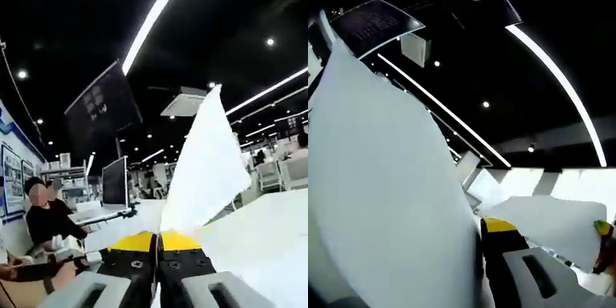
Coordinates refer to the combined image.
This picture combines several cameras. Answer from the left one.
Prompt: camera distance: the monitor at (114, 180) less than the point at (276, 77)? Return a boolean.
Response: True

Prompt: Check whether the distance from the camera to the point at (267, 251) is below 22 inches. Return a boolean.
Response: True

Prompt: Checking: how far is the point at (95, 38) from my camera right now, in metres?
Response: Its depth is about 1.814 metres.

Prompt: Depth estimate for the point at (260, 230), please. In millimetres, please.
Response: Close to 449 millimetres.

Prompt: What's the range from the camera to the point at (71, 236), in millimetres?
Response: It's about 350 millimetres away.

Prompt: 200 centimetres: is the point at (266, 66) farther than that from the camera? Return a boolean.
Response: True

